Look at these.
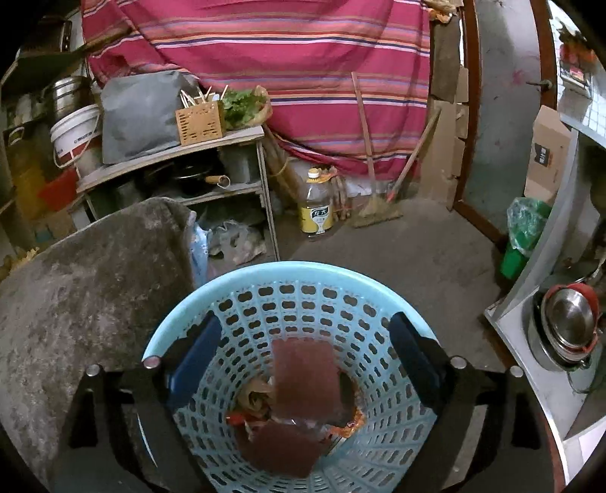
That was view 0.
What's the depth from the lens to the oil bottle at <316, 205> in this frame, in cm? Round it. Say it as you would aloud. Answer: One hundred four centimetres
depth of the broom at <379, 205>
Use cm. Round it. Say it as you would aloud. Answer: One hundred twenty-three centimetres
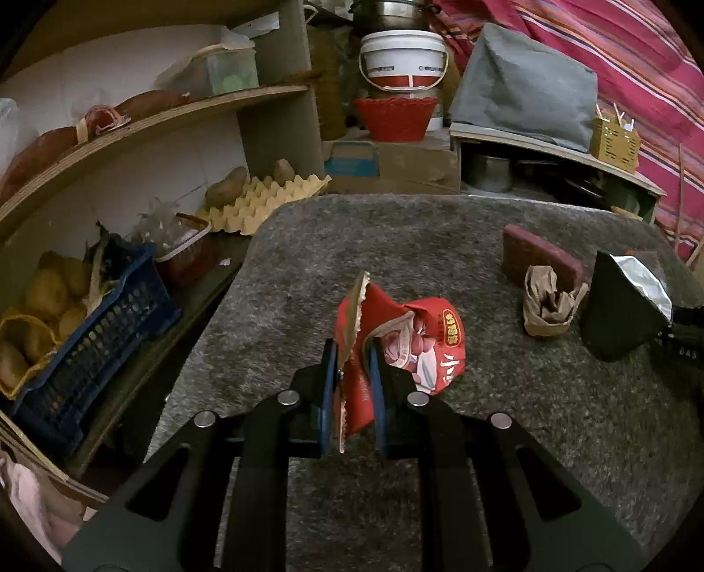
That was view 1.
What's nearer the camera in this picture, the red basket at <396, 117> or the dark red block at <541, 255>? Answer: The dark red block
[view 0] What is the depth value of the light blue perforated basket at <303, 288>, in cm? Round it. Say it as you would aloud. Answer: Twenty-five centimetres
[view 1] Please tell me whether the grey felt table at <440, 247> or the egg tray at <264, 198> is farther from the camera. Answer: The egg tray
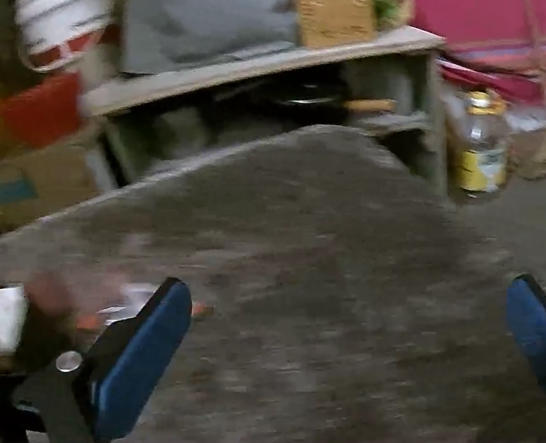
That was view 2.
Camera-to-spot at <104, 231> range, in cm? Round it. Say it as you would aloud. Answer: Forty-two centimetres
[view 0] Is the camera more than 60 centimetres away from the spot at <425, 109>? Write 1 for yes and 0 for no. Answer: 1
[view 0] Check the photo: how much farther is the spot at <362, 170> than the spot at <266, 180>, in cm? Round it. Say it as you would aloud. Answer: Forty-eight centimetres
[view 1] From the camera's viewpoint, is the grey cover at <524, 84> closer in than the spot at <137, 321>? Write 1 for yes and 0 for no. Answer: 0
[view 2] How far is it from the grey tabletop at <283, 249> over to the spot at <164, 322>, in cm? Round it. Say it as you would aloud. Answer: Twenty-three centimetres
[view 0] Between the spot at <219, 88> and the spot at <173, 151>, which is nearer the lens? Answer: The spot at <173, 151>
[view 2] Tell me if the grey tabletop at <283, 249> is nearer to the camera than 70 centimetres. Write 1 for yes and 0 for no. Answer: 1
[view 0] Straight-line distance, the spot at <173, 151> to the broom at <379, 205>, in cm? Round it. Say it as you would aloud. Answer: One hundred four centimetres
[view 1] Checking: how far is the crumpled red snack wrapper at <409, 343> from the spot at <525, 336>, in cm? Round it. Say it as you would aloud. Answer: Twelve centimetres
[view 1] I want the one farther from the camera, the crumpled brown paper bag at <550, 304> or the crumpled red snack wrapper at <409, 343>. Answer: The crumpled brown paper bag
